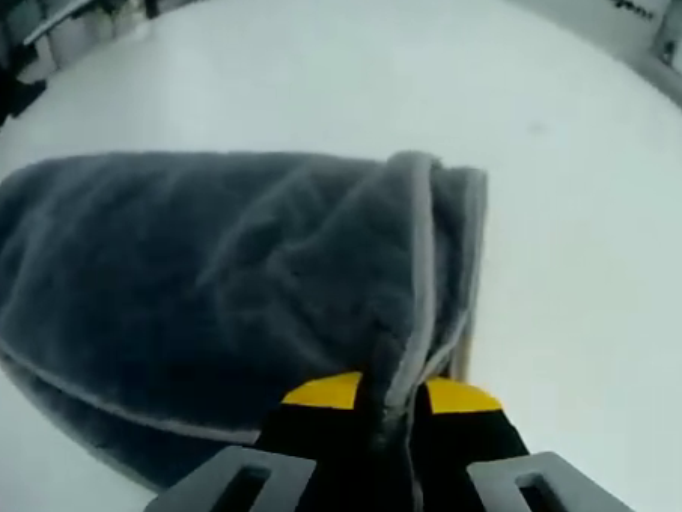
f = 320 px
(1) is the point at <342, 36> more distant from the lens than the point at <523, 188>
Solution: Yes
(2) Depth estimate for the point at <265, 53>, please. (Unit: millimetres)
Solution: Approx. 290 mm
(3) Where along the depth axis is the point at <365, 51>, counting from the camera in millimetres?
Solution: Approx. 290 mm
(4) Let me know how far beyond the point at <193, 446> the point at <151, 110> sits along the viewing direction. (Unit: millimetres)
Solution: Approx. 138 mm
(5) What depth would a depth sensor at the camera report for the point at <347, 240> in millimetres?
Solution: Approx. 124 mm
